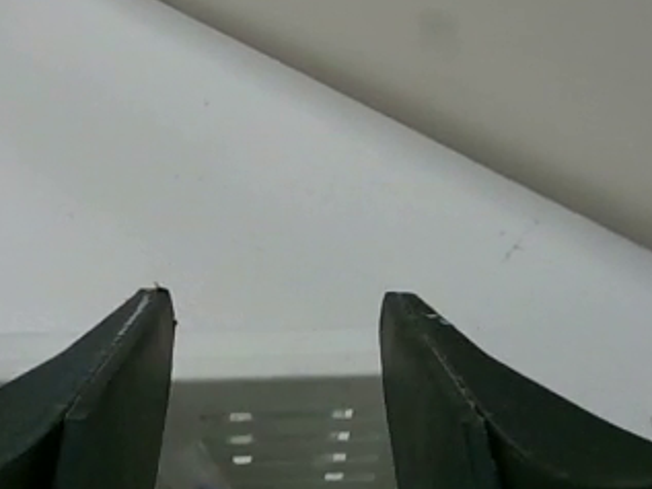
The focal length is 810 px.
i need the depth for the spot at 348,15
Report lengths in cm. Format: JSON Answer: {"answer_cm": 45.0}
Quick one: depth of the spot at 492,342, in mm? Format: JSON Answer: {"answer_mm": 370}
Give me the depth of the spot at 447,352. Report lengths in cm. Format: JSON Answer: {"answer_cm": 10.9}
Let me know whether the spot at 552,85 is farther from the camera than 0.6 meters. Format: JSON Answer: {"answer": false}
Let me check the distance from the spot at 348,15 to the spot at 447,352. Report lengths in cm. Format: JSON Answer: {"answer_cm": 37.0}
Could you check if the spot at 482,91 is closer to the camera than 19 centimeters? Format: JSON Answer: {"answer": false}
